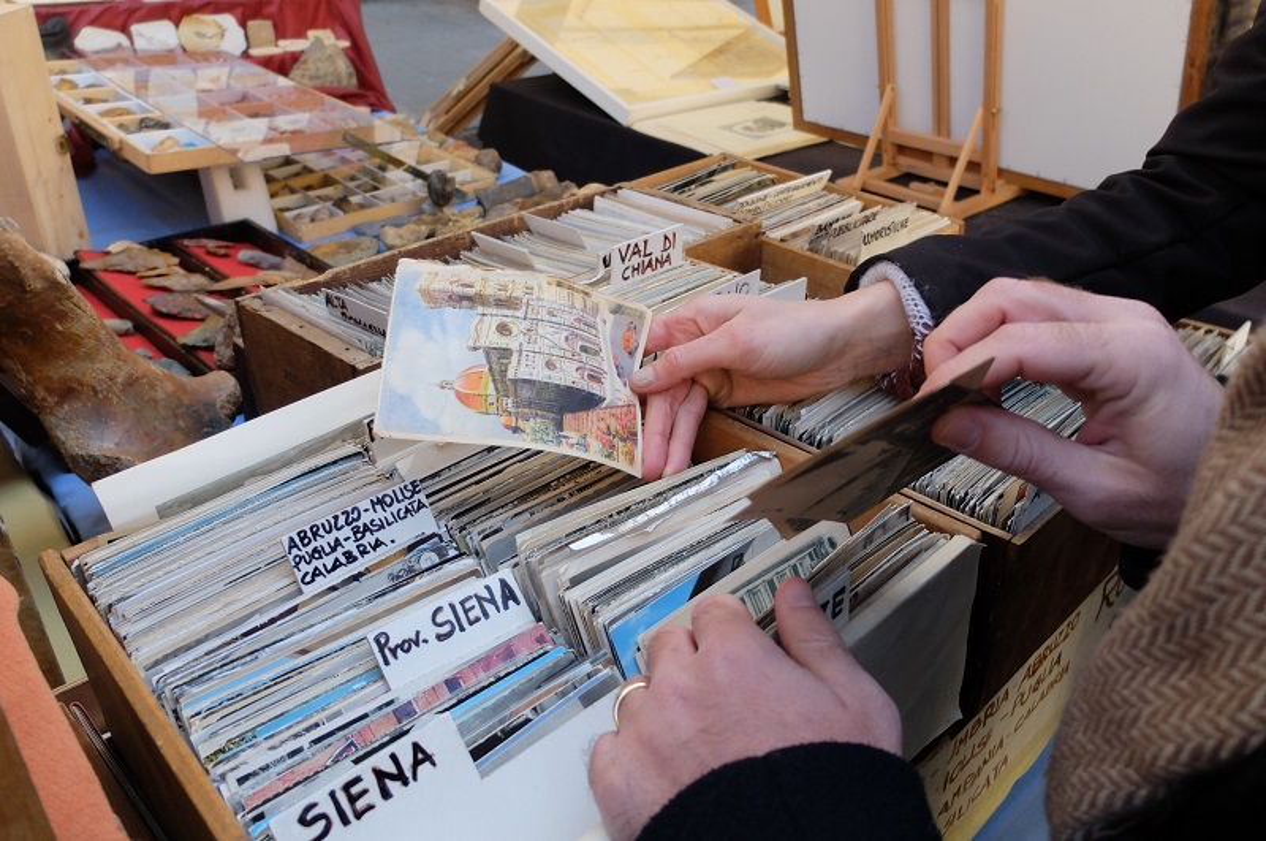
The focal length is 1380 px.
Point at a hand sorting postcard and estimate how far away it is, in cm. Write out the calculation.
Location: (511, 361)
Opposite edges: (388, 336), (635, 396)
Size in the image = √((635 − 388)² + (396 − 336)²) = 254 px
True size ≈ 14.0 cm
Depth = focal length × true size ÷ size in the image = 1380 × 14.0 ÷ 254 = 76.1 cm
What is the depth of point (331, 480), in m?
0.741
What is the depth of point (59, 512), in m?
1.003
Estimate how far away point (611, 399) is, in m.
0.769
